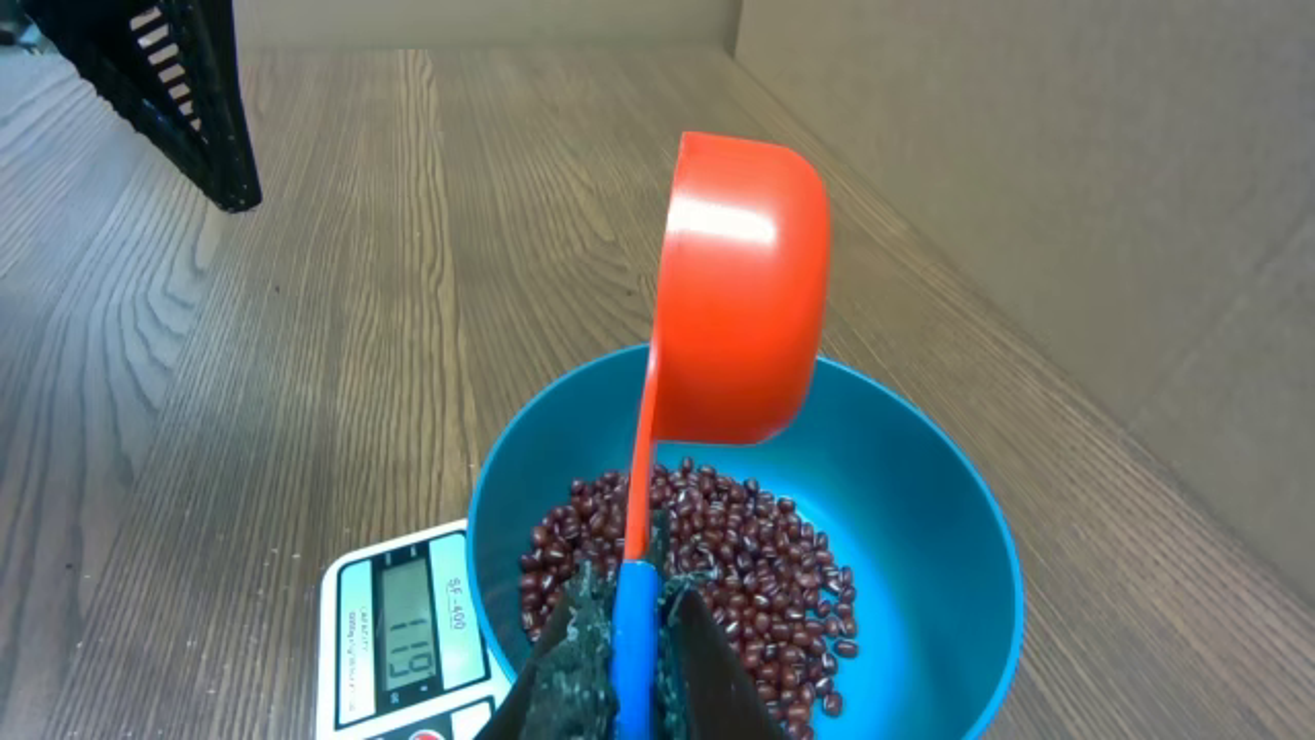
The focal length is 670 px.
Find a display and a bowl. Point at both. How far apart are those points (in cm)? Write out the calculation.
Display: at (407, 615), depth: about 26.8 cm
Bowl: at (874, 471), depth: about 26.2 cm
Gap across the image: about 19.5 cm
Depth gap = 26.8 - 26.2 = 0.6 cm
Distance = sqrt(gap across the image^2 + depth gap^2) = sqrt(19.5^2 + 0.6^2) = 19.5 cm
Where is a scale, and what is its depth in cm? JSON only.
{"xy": [414, 679], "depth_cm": 24.9}
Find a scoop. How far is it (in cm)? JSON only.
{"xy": [724, 410], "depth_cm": 12.1}
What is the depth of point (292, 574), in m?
0.295
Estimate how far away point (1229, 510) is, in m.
0.351
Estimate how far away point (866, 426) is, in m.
0.262
